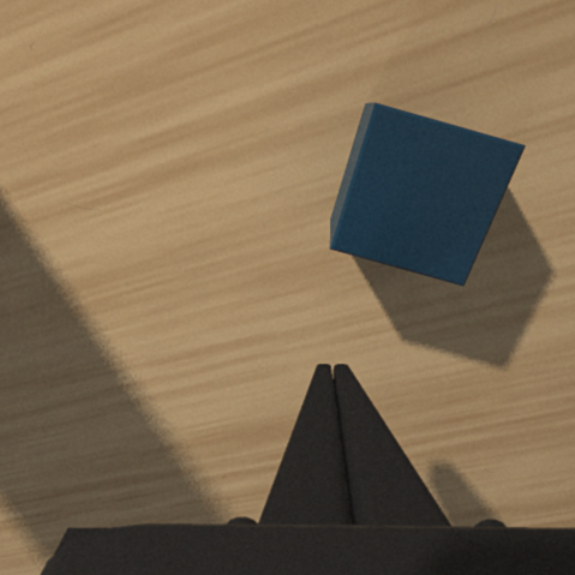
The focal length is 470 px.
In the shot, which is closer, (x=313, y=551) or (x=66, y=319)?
(x=313, y=551)

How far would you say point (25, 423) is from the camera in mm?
219

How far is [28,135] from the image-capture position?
0.17 meters

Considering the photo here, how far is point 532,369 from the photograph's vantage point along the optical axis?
0.19 m

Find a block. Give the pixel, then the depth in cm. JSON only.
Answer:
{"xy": [420, 192], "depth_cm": 12.7}

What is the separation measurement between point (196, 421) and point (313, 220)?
105mm

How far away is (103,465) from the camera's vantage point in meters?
0.22

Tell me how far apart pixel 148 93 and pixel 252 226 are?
57mm

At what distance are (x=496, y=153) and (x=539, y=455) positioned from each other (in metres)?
0.14

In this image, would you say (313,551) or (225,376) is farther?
(225,376)

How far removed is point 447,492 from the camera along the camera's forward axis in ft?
0.70

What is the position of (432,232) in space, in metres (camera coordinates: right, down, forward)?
(0.040, -0.015, 0.131)

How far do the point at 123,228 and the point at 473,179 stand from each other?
0.12m

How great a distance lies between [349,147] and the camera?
163 millimetres

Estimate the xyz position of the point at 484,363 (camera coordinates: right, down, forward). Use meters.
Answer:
(0.078, 0.030, 0.188)

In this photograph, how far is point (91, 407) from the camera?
0.21m

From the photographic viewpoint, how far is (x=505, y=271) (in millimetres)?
174
